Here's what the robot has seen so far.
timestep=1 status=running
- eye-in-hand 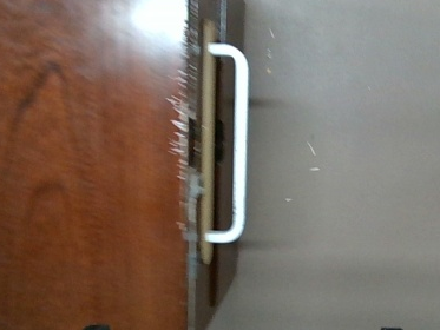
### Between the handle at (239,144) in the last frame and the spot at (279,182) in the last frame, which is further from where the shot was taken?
The spot at (279,182) in the last frame is further.

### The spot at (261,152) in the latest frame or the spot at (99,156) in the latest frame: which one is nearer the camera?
It's the spot at (99,156) in the latest frame.

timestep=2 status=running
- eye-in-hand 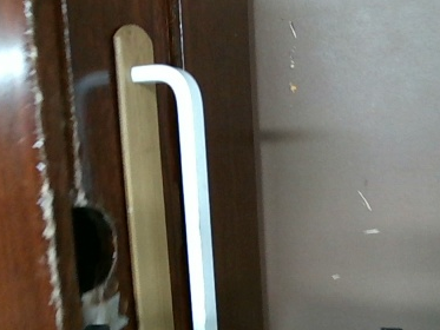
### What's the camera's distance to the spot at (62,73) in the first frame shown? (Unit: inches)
13.8 inches from the camera.

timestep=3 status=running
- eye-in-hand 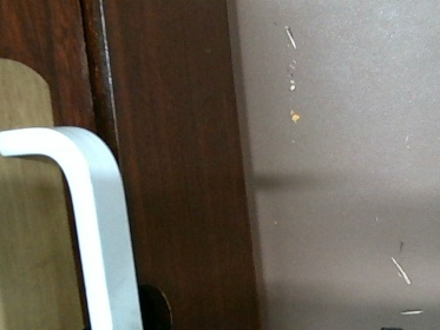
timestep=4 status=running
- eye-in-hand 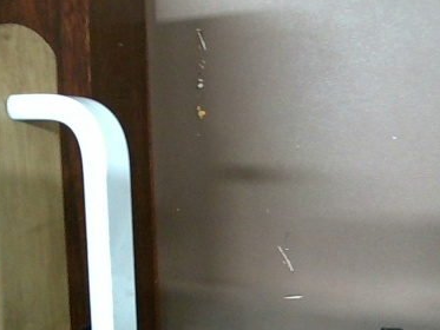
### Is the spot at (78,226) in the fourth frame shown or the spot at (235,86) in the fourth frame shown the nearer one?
The spot at (78,226) in the fourth frame shown sits closer.

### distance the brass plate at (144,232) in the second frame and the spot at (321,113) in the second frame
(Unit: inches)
It comes to 7.0 inches.

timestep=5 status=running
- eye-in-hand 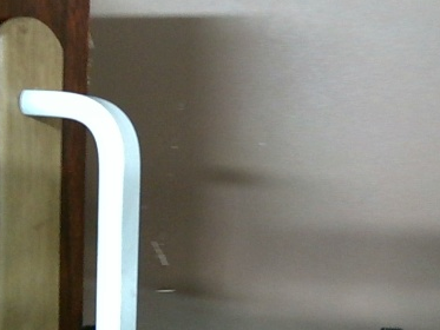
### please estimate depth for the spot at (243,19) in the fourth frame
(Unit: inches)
Approximately 10.6 inches.

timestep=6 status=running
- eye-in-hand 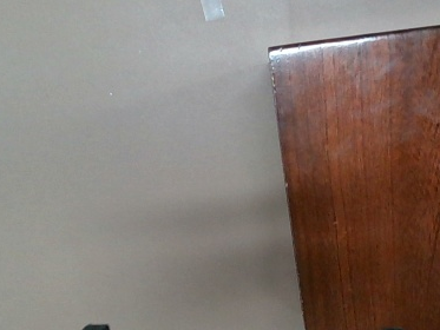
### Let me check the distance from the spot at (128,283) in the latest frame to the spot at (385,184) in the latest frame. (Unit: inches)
~15.6 inches

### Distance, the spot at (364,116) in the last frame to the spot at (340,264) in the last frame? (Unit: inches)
Best guess: 5.0 inches.

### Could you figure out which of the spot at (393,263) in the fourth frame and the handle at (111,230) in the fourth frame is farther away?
The spot at (393,263) in the fourth frame is the farther one.

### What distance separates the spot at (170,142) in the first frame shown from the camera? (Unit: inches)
13.3 inches.

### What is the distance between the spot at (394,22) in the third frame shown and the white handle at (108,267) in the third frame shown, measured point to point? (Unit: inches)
The distance is about 7.2 inches.

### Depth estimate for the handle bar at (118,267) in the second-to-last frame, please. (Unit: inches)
5.2 inches.

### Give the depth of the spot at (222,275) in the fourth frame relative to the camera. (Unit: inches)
11.4 inches from the camera.

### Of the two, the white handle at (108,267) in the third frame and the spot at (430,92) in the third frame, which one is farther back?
The spot at (430,92) in the third frame is the farther one.

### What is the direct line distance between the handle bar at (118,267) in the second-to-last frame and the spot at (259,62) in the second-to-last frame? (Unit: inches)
My estimate is 6.7 inches.

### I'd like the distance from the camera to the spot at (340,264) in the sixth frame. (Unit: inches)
Its depth is about 15.0 inches.

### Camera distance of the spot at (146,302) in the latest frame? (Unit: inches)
24.9 inches or so.

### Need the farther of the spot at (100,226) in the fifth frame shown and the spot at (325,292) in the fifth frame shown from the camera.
My answer is the spot at (325,292) in the fifth frame shown.

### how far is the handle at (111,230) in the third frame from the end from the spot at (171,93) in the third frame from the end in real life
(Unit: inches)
I'd say 6.7 inches.

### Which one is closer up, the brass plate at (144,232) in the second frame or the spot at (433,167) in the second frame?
Looks like the brass plate at (144,232) in the second frame.

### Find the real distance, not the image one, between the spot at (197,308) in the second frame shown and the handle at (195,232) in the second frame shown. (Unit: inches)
I'd say 1.5 inches.

